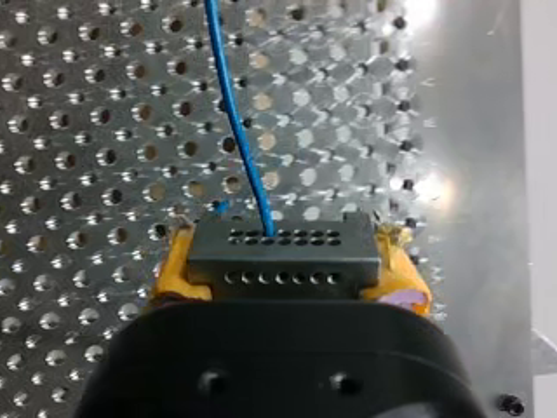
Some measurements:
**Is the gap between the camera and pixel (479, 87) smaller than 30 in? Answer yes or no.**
yes

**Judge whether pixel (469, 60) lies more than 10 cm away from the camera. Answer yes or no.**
yes

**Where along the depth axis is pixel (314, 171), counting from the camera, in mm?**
280 mm

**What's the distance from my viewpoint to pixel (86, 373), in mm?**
289 mm

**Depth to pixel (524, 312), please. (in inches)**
11.4 in

